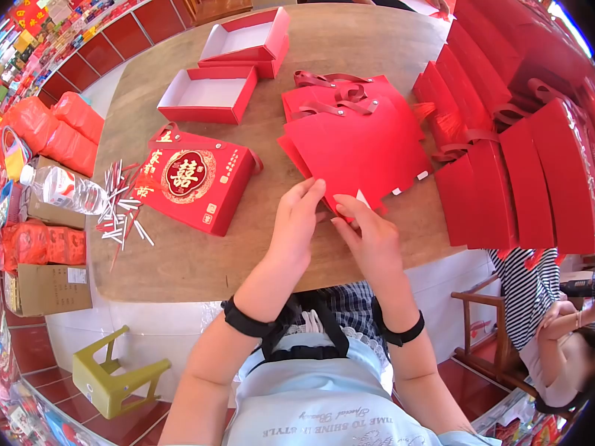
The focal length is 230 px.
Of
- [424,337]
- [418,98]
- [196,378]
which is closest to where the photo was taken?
[196,378]

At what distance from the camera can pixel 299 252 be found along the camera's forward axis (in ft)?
0.81

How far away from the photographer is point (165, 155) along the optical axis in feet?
1.04

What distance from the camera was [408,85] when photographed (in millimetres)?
404

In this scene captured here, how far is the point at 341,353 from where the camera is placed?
34.2 centimetres

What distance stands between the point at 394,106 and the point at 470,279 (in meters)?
1.21

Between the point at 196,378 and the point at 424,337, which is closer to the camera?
the point at 196,378

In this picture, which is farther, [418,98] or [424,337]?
[418,98]

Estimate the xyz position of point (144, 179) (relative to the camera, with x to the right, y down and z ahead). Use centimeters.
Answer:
(-25.0, -7.4, 31.1)

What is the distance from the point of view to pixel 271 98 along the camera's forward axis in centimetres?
40.0

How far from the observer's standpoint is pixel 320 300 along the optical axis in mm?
441

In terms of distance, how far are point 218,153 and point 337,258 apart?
0.23m

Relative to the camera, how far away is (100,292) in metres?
0.33

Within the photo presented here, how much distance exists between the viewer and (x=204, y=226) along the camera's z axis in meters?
0.29

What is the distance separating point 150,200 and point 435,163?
0.50 meters

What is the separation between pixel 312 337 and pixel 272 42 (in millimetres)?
543

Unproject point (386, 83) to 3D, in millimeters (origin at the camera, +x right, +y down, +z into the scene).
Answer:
(191, -290, 389)

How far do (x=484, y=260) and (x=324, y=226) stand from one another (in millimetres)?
1363

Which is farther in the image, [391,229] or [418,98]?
[418,98]

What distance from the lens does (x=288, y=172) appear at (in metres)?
0.36

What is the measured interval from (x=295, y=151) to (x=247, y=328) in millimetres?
243

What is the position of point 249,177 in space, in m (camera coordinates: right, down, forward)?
(-0.077, -0.074, 0.358)

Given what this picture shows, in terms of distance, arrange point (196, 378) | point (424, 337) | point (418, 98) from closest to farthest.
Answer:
point (196, 378)
point (424, 337)
point (418, 98)
